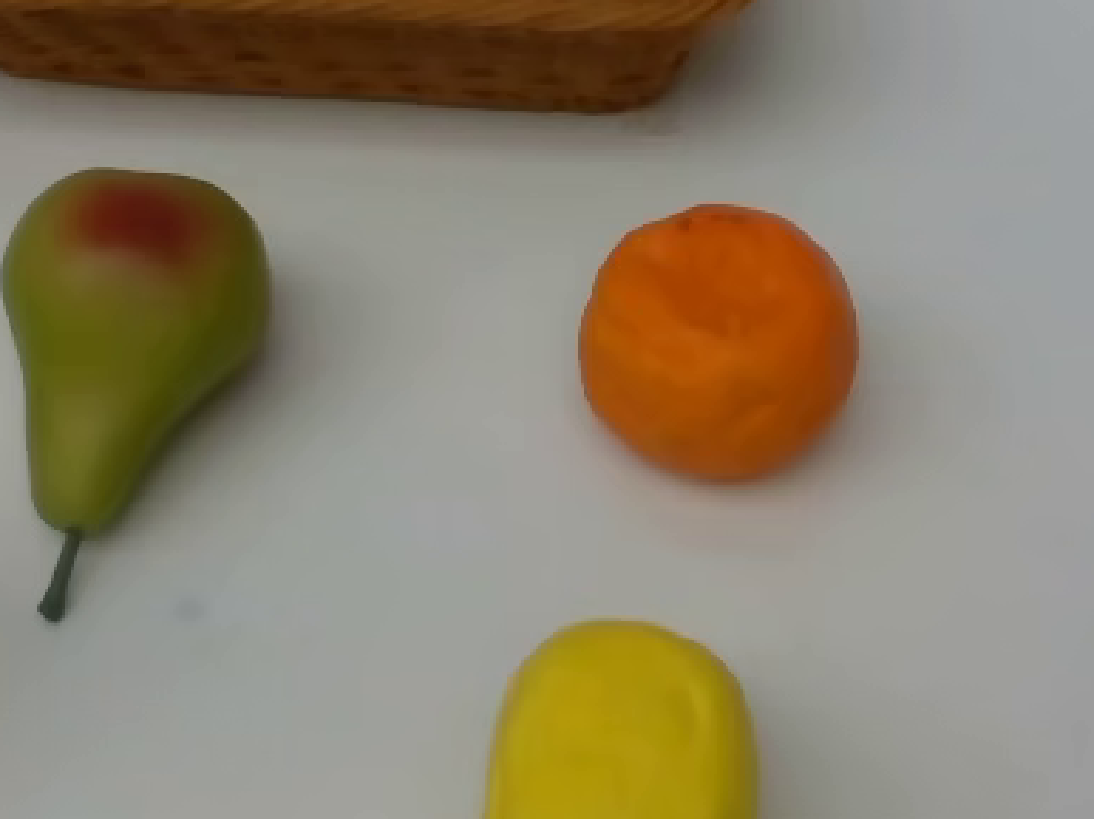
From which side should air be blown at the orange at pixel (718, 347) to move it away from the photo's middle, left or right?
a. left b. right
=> a
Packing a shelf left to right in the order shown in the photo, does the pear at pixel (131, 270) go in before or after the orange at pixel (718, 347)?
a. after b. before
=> b
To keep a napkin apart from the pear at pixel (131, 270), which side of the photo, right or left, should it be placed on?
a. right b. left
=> a
